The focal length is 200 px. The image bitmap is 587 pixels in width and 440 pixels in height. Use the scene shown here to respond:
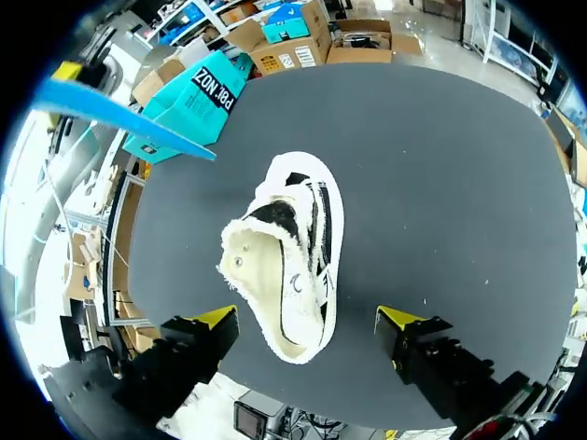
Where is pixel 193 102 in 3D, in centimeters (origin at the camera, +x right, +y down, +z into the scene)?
(-20.7, -24.5, 31.2)

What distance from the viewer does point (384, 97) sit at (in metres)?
0.28

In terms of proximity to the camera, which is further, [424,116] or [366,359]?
[424,116]

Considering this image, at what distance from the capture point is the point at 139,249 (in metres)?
0.45

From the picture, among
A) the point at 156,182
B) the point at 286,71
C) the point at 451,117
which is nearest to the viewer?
the point at 451,117

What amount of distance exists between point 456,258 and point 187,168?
0.56 meters

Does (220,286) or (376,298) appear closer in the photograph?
(376,298)

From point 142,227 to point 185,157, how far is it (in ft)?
0.83

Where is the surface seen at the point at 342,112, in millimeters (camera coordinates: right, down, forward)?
(83, -191, 300)

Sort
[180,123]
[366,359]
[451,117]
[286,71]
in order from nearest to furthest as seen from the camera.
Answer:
[366,359], [451,117], [180,123], [286,71]

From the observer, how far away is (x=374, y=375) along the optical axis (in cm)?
17.5

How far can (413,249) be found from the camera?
8.04 inches

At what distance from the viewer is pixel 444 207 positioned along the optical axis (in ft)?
0.66

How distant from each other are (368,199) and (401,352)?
0.687 ft

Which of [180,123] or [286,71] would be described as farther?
[286,71]

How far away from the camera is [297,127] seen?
12.76 inches

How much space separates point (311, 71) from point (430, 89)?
273mm

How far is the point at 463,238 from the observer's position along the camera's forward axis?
0.590 feet

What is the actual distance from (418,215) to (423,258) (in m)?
0.06

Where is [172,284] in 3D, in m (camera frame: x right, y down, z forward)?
(-0.265, 0.134, 0.349)

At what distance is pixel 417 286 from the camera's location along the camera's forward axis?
190mm

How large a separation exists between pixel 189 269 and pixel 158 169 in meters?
0.40

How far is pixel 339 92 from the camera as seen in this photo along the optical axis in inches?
12.52
